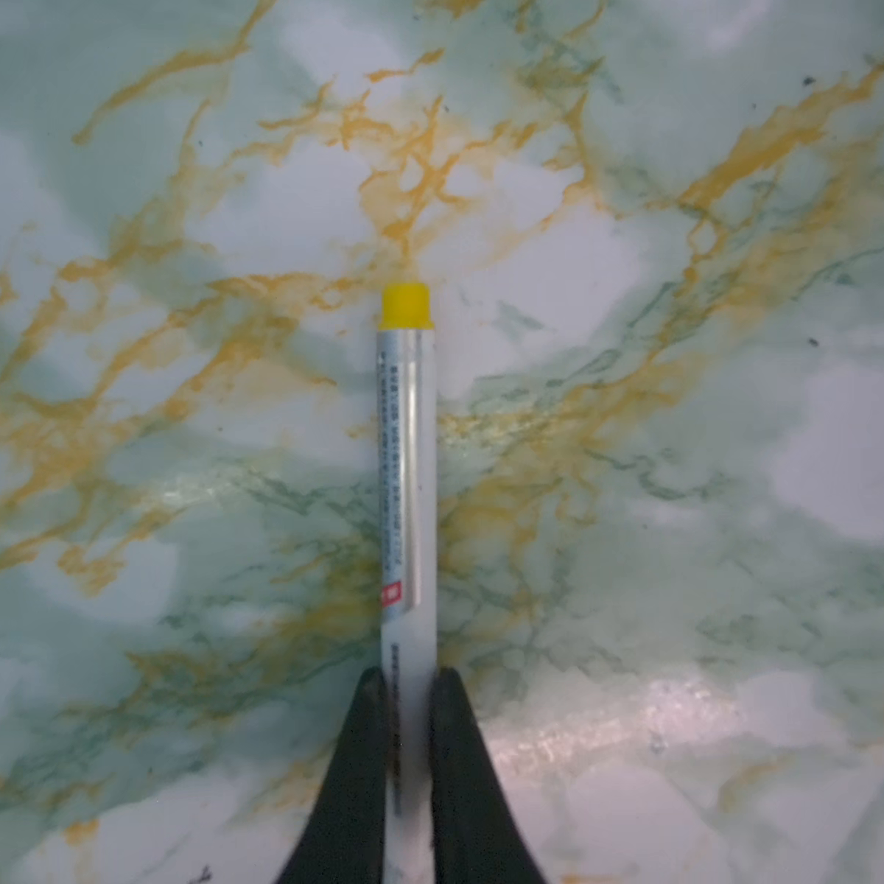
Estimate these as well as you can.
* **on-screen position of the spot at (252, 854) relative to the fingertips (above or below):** below
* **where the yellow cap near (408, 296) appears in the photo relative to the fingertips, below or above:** above
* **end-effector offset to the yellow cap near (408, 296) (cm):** right 0.1, then up 6.4, then forward 2.8
